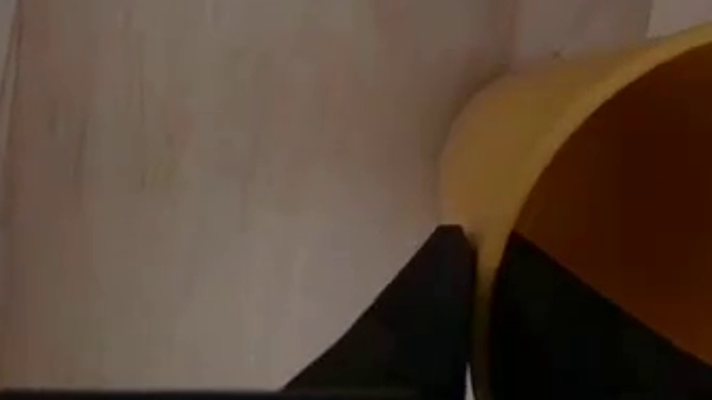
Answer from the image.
(1) From the camera, how far is the surface at (503,255)? Reply in plain English.
Solution: The picture puts the surface at (503,255) at a depth of 93 mm.
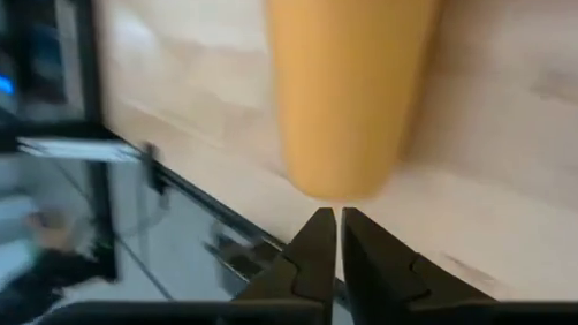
(2) From the camera, how far is the surface at (448,145)? Reply in plain English.
Solution: The picture puts the surface at (448,145) at a depth of 193 mm.
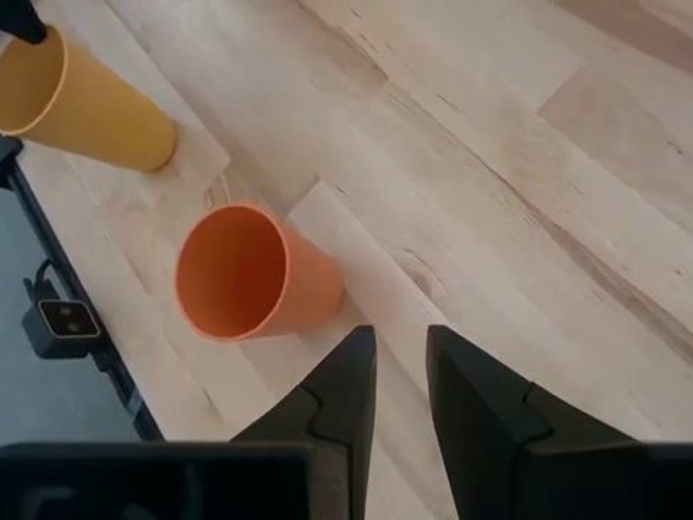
(3) From the camera, how far is the surface at (387,402)? Reply in plain English.
Solution: The picture puts the surface at (387,402) at a depth of 322 mm.
